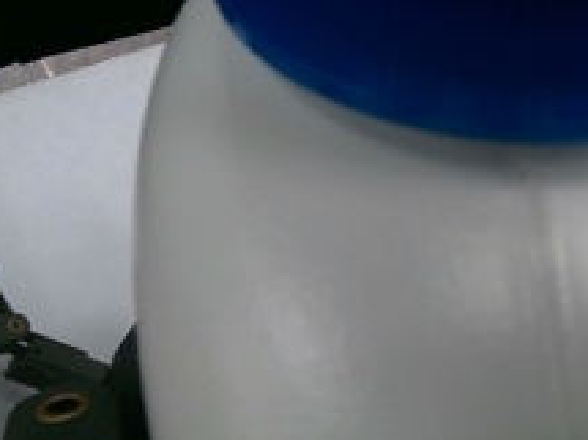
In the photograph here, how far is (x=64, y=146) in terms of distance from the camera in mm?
339

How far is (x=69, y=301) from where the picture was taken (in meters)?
0.275

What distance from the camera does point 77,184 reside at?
320mm

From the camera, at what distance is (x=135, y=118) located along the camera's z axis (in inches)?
13.83

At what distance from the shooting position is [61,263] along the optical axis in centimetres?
28.8

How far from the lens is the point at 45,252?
0.293 metres

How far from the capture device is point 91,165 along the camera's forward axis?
1.081 feet

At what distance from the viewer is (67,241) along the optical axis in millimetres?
297

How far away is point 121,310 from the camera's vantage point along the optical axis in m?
0.271
